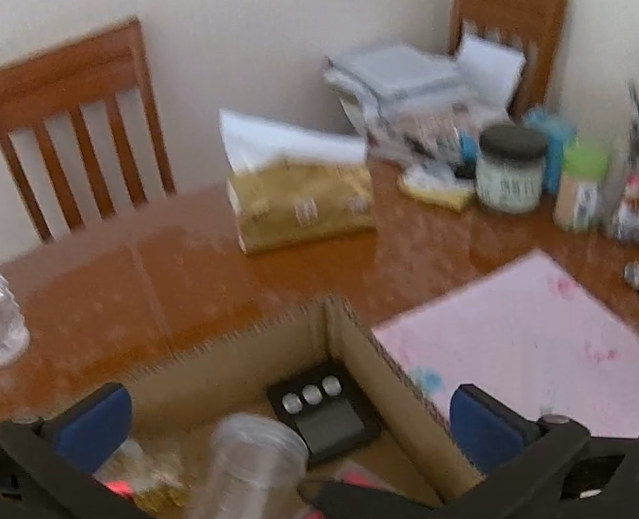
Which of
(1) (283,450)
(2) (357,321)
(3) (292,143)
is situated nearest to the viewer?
(1) (283,450)

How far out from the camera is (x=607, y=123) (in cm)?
103.5

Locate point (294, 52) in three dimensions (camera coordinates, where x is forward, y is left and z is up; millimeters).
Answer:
(1212, 61, 534)

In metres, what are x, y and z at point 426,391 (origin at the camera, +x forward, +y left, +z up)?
(0.326, -0.074, -0.089)

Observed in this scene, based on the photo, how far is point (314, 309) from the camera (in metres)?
0.303

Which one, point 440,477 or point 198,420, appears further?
point 198,420

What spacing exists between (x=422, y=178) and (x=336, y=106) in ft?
2.950

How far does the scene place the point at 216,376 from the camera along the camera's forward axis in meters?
0.290

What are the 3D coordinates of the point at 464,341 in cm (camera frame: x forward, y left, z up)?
(35.7, -10.8, -6.0)

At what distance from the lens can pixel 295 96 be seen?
1280mm

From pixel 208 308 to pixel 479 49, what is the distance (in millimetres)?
1124

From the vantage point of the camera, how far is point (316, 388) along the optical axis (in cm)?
30.8

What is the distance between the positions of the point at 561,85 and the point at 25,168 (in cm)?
131.2

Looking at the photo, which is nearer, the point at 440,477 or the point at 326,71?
the point at 440,477

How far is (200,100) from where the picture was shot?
3.788 feet

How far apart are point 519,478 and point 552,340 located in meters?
0.311

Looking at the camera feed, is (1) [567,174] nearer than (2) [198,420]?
No

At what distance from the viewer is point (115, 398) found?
123 millimetres

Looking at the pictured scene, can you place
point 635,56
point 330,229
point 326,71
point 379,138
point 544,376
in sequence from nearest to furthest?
point 544,376 → point 330,229 → point 379,138 → point 635,56 → point 326,71

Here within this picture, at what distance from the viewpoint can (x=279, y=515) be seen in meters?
0.223

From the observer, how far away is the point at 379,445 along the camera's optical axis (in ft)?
0.928

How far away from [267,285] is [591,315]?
276 mm

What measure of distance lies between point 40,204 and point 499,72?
1.170 meters
